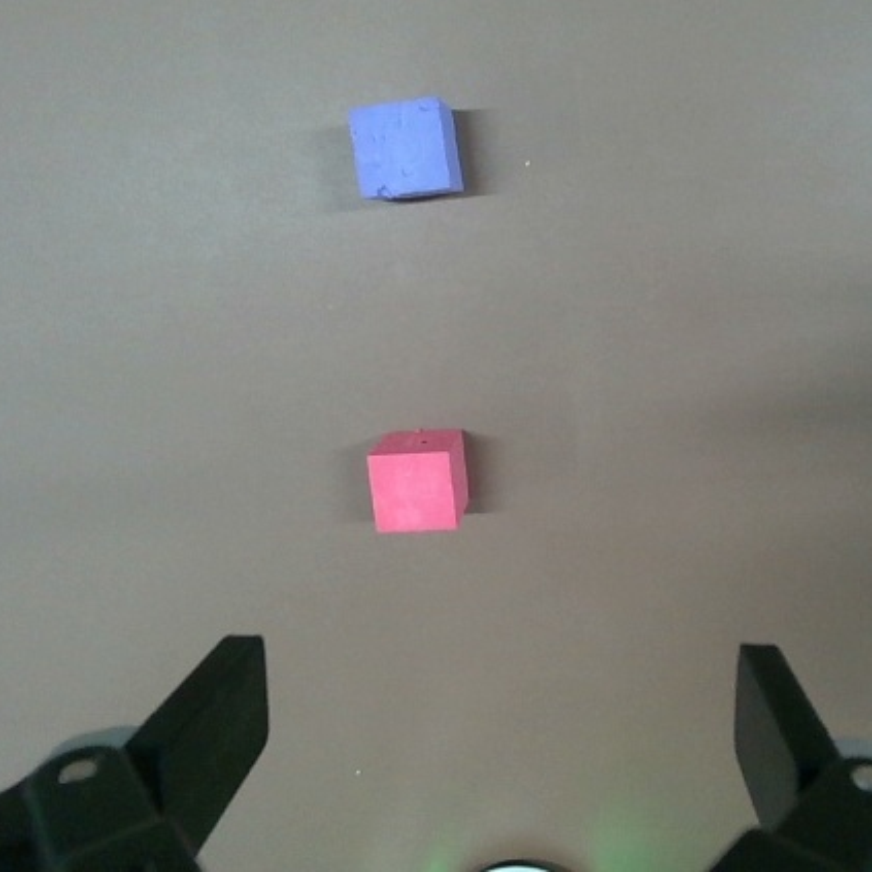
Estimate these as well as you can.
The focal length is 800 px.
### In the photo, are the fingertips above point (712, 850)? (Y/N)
Y

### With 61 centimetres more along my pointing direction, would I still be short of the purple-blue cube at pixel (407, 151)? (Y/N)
N

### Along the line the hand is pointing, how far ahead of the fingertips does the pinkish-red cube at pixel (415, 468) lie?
40.7 centimetres

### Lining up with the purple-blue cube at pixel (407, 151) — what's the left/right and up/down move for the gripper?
left 8.7 centimetres, up 18.5 centimetres

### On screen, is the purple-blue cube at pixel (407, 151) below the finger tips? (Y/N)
N

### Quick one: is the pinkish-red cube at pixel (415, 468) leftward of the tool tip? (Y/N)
Y

